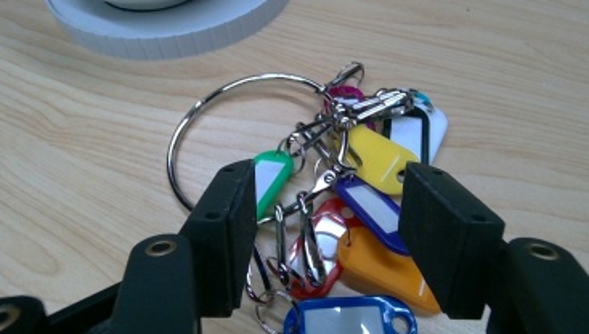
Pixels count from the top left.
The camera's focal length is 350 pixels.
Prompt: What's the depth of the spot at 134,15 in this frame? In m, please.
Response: 0.217 m.

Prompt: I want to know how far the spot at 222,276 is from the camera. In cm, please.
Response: 7.5 cm.

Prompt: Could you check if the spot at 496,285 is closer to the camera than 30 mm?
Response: No.

